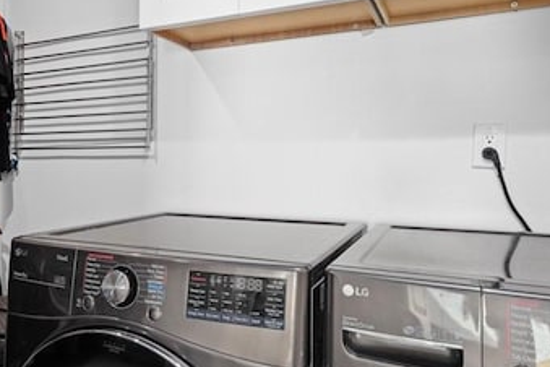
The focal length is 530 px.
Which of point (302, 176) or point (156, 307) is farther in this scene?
point (302, 176)

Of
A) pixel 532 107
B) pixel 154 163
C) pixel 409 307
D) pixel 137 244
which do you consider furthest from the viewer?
pixel 154 163

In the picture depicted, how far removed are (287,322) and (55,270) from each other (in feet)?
1.65

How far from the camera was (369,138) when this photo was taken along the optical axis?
5.35ft

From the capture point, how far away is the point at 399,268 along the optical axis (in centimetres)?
94

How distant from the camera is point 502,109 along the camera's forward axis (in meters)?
1.52

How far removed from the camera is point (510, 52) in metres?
1.51

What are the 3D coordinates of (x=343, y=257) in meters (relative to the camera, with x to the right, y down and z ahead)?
(0.12, 0.14, 1.03)

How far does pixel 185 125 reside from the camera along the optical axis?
72.9 inches

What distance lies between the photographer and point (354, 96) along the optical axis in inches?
64.9

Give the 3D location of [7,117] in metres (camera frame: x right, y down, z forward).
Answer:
(-1.13, -0.28, 2.08)

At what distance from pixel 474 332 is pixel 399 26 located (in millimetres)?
1024

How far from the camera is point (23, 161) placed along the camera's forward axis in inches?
84.1

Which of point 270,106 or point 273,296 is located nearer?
point 273,296

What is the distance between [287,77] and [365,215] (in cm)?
50

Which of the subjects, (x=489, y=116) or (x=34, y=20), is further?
(x=34, y=20)

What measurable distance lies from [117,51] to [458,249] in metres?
1.40

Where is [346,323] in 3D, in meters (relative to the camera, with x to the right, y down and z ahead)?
(0.11, 0.23, 0.90)

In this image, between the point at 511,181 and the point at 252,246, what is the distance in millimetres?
764

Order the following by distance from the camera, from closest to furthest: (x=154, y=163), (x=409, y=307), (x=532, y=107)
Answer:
(x=409, y=307) → (x=532, y=107) → (x=154, y=163)

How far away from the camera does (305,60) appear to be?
1698 millimetres

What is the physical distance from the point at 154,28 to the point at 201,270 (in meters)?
0.85

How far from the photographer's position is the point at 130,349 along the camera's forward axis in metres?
0.97
